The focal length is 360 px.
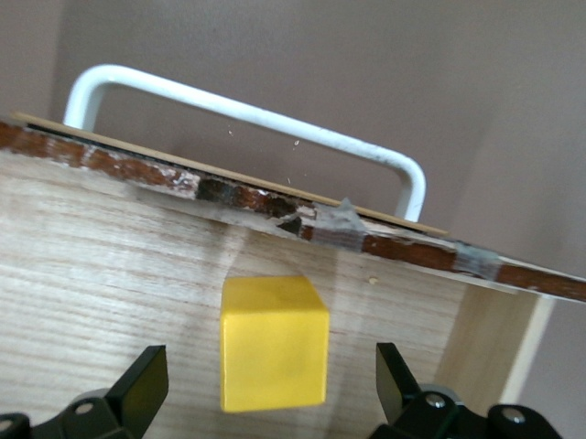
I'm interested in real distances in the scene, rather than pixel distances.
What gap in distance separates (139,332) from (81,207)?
7.3 centimetres

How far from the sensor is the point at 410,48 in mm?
290

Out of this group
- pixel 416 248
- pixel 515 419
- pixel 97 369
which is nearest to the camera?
pixel 515 419

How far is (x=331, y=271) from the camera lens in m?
0.205

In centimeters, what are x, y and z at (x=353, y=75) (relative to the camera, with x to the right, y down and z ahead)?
(4.8, -12.0, 29.0)

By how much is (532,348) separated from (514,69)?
242mm

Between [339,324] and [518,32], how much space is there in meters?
0.290

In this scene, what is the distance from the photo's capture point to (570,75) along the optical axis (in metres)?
0.316

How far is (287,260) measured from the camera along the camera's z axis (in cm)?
19.9

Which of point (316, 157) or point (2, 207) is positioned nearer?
point (2, 207)

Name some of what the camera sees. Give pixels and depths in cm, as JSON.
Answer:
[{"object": "yellow block", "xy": [273, 341], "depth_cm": 14.8}]

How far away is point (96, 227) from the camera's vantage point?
0.592 feet

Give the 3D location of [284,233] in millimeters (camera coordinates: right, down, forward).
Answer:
(-4, 5, 144)

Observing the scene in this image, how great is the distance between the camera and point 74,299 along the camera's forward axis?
185 mm

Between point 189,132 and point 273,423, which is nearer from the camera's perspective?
point 273,423

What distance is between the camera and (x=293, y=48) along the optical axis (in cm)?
27.8

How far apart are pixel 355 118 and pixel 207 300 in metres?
0.195

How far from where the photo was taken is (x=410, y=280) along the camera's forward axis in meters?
0.214
